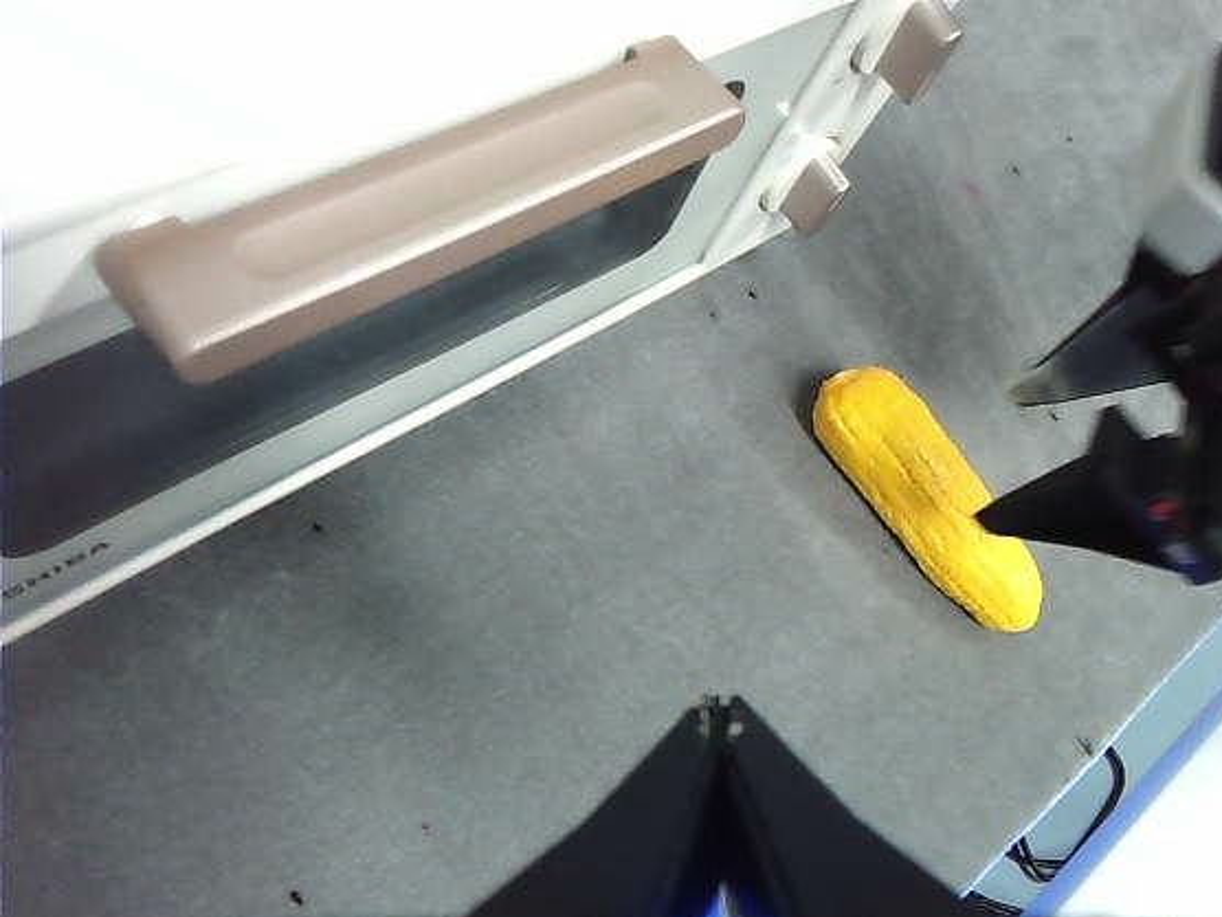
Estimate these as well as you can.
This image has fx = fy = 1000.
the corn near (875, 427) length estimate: 5 in
